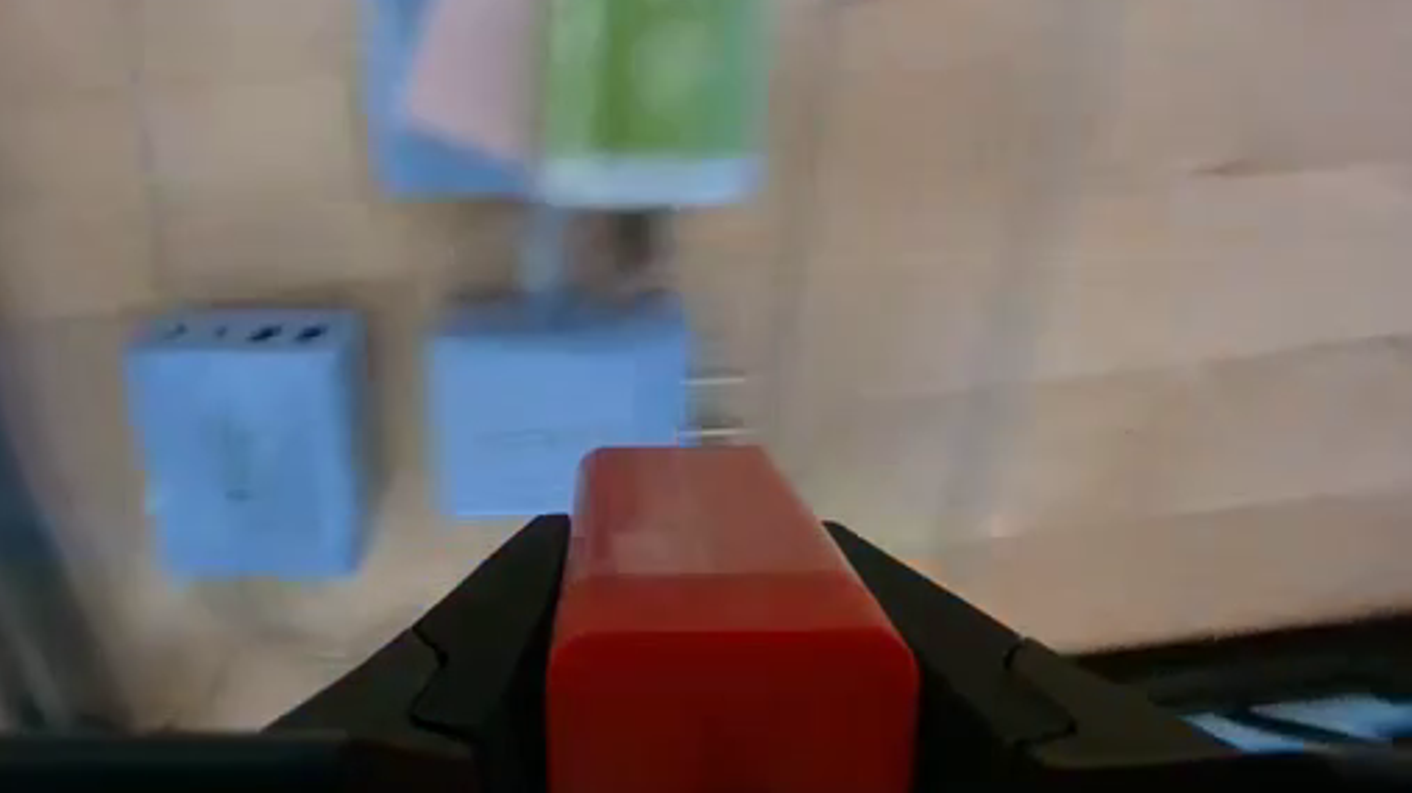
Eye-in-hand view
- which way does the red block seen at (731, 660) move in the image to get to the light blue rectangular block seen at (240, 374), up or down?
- Up.
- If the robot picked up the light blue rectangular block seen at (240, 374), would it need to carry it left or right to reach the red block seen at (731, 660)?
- Right.
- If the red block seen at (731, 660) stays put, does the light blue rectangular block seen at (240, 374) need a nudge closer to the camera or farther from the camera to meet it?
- Closer.
